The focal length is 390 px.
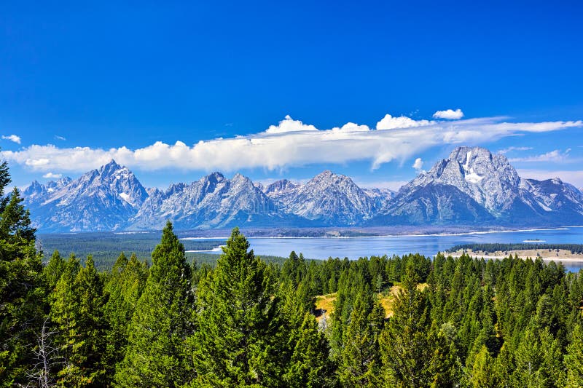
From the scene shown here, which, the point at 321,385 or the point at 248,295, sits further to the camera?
the point at 321,385

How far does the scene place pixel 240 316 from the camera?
22.8m

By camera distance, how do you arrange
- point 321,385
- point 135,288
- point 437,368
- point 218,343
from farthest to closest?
point 135,288 > point 321,385 > point 437,368 > point 218,343

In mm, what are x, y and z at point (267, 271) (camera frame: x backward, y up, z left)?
(-28516, -5707, 1750)

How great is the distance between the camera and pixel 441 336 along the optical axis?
29703mm

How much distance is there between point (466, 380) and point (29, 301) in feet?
167

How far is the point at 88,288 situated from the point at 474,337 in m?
70.6

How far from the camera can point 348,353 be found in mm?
41812

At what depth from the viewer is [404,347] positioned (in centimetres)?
2873

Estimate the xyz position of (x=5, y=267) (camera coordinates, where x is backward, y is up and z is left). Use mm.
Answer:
(-21688, -4136, 16072)

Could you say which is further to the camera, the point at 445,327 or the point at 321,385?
the point at 445,327

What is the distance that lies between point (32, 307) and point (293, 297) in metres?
24.1

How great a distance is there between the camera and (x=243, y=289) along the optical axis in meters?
23.1

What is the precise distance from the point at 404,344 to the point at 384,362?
222cm

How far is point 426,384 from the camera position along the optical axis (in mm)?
28016

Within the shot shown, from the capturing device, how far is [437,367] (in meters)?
27.8

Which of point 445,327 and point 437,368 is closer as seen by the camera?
point 437,368

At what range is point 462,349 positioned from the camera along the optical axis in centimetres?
7550

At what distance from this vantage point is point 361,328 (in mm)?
46625

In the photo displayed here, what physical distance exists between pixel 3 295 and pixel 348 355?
32419mm

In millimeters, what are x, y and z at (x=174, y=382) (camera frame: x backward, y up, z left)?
(-27047, -13226, 8196)

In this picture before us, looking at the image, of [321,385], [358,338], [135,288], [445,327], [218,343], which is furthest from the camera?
[445,327]

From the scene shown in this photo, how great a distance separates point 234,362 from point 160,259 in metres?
11.4
